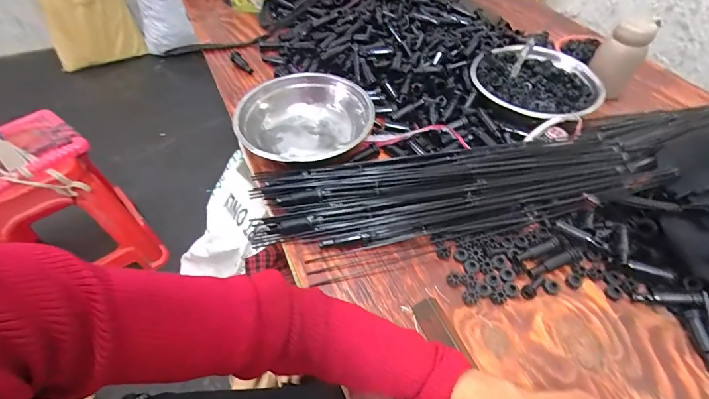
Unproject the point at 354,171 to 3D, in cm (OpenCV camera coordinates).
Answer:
(0.0, -4.1, 54.6)

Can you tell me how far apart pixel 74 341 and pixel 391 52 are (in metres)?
0.722

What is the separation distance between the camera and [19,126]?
43.04 inches

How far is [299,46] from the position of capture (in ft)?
2.719

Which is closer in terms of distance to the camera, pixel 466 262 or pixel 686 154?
pixel 466 262

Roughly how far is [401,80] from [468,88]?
0.426ft

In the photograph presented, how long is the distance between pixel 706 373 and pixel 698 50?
1717 millimetres

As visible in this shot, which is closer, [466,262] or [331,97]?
[466,262]

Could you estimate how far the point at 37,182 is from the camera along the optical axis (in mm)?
979

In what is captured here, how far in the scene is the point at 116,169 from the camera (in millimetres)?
1501

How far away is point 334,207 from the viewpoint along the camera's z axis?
20.36 inches

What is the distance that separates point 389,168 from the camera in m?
0.546

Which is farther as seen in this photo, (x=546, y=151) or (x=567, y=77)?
(x=567, y=77)

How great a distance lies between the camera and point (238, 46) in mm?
863

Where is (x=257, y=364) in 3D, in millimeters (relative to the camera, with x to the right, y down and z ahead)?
(-78, 133, 299)

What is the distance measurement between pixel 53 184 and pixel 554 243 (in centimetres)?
118.4

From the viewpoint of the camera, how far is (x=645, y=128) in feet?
2.252

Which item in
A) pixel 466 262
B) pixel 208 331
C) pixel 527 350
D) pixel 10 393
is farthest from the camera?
pixel 466 262

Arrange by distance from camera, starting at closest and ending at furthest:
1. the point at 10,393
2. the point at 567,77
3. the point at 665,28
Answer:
1. the point at 10,393
2. the point at 567,77
3. the point at 665,28

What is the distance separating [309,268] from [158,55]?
2469 millimetres

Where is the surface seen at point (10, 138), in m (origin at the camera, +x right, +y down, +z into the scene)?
(-0.997, -0.176, 1.075)

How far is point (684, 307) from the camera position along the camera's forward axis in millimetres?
446

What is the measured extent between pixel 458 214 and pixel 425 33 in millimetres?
500
